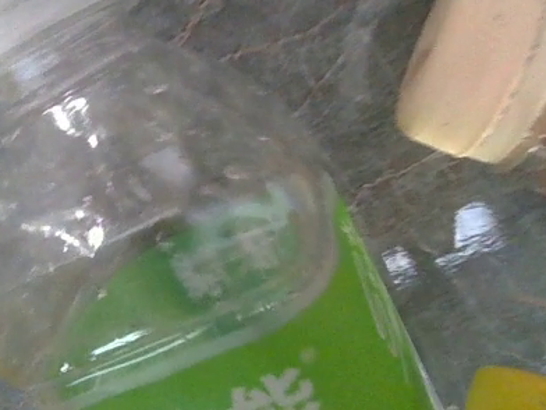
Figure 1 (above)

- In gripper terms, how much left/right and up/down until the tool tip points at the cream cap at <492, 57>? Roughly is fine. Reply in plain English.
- Getting the TCP in line with the cream cap at <492, 57> takes 39 mm right and 54 mm up.
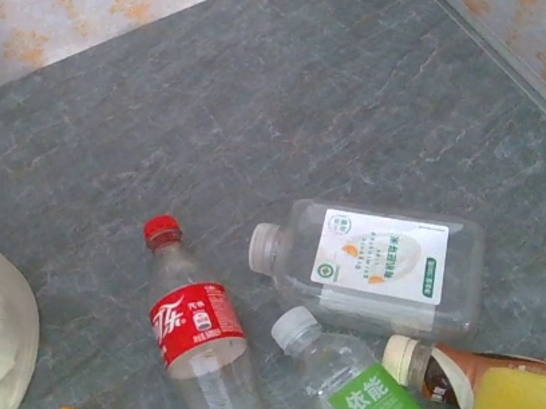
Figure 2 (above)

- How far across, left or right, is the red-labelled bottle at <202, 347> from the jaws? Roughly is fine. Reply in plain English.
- The side-to-side move that centers the gripper on the red-labelled bottle at <202, 347> is 8 mm left.
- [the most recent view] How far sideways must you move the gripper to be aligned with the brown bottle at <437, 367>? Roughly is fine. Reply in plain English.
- Centering the tool tip on the brown bottle at <437, 367> calls for a sideways translation of 143 mm right.
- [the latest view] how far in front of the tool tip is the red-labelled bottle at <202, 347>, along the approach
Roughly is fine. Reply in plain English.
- The along-axis distance from the fingertips to the red-labelled bottle at <202, 347> works out to 205 mm.
